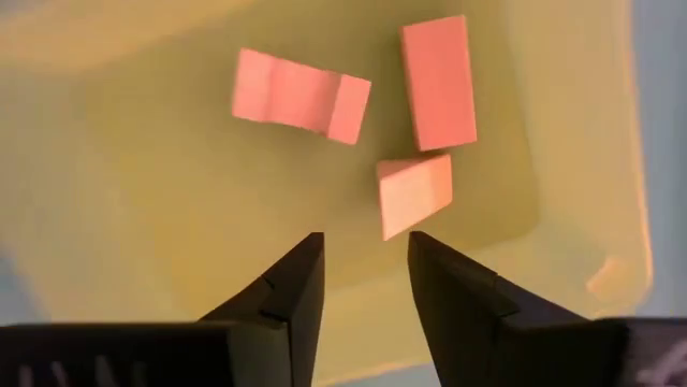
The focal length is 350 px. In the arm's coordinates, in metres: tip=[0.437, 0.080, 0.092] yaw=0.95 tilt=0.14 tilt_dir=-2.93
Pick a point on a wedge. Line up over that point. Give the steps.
Wedge: pixel (414, 194)
Where the gripper would land: (378, 199)
Gap right in the picture ≈ 0.018 m
Gap up in the picture ≈ -0.001 m
Picture right, in the arm's axes = (cos(yaw), sin(yaw)) = (cos(0.95), sin(0.95)) = (0.582, 0.813)
Picture up, in the arm's axes = (-sin(yaw), cos(yaw)) = (-0.813, 0.582)
Move = gap right × picture right + gap up × picture up = 0.018 × (0.582, 0.813) + (-0.001) × (-0.813, 0.582) = (0.011, 0.014) m
Goal = tip + move = (0.437, 0.080) + (0.011, 0.014) = (0.448, 0.094) m
Length of the move = √(0.011² + 0.014²) = 0.018 m
Lined up already (within 0.02 m)? 0.018 < 0.02, so yes
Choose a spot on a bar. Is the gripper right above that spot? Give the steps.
Bar: pixel (439, 82)
Where the gripper would land: (378, 199)
Gap right in the picture ≈ 0.028 m
Gap up in the picture ≈ 0.053 m
Picture right, in the arm's axes = (cos(yaw), sin(yaw)) = (cos(0.95), sin(0.95)) = (0.582, 0.813)
Picture up, in the arm's axes = (-sin(yaw), cos(yaw)) = (-0.813, 0.582)
Move = gap right × picture right + gap up × picture up = 0.028 × (0.582, 0.813) + 0.053 × (-0.813, 0.582) = (-0.027, 0.054) m
Goal = tip + move = (0.437, 0.080) + (-0.027, 0.054) = (0.410, 0.134) m
Length of the move = √((-0.027)² + 0.054²) = 0.060 m
Lined up (within 0.02 m)? 0.060 ≥ 0.02, so no
